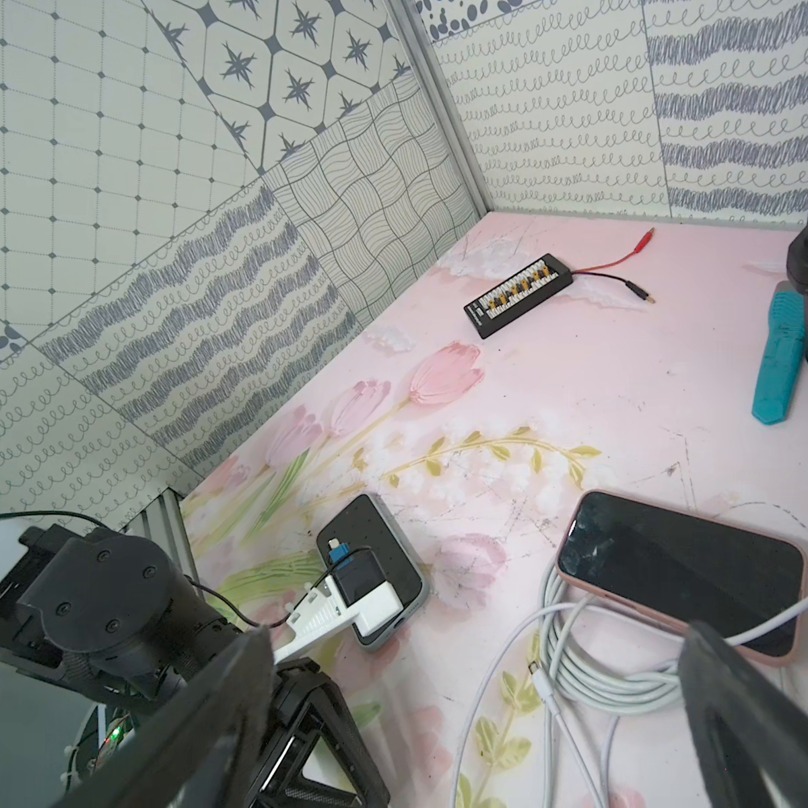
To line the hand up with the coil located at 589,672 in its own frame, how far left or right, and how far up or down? 7.9 cm to the right / 20.4 cm down
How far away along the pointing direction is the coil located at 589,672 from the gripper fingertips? Approximately 13.3 cm
